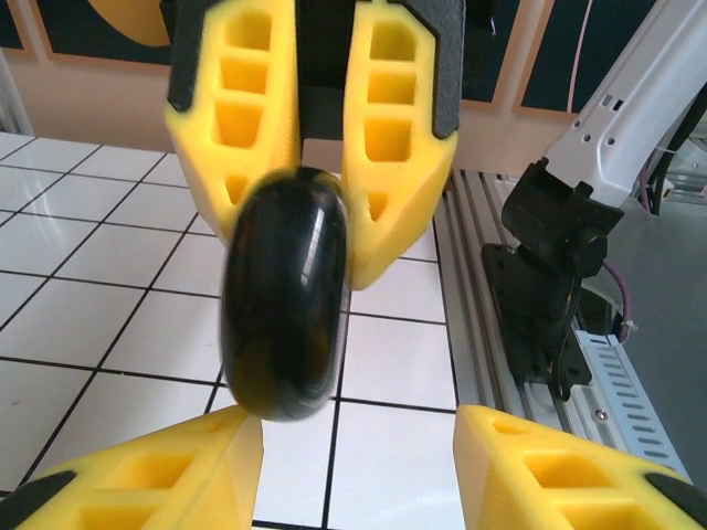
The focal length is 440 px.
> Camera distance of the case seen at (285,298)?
0.066 m.
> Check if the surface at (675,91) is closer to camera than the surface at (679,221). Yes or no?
Yes.
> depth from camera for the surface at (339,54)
0.137 m.
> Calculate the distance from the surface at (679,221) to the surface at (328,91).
0.709 m.
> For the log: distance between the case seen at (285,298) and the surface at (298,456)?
0.285 m.
